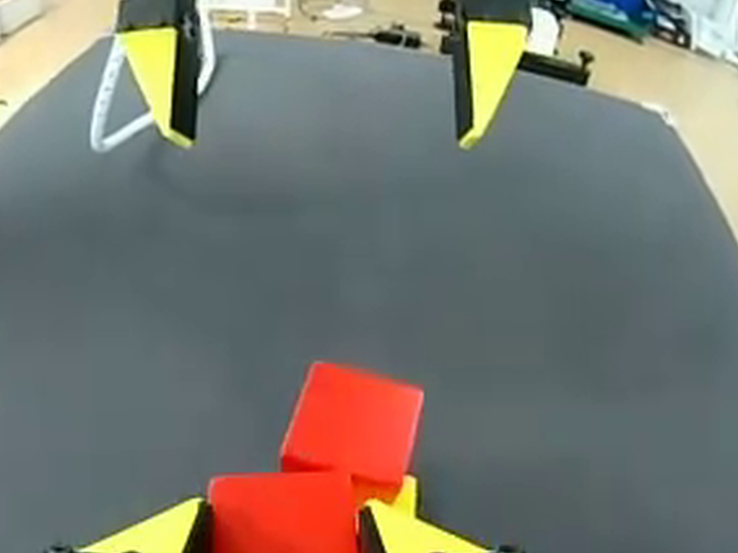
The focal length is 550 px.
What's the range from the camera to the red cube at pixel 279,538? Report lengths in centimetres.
~9.3 cm
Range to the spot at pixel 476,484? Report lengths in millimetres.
~247 mm
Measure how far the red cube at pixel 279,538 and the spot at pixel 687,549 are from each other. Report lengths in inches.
~9.8 in
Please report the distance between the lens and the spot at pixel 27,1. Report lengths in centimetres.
~239.8 cm
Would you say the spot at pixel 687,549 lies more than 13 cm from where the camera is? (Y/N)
Y
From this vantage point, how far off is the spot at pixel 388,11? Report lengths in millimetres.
~2813 mm
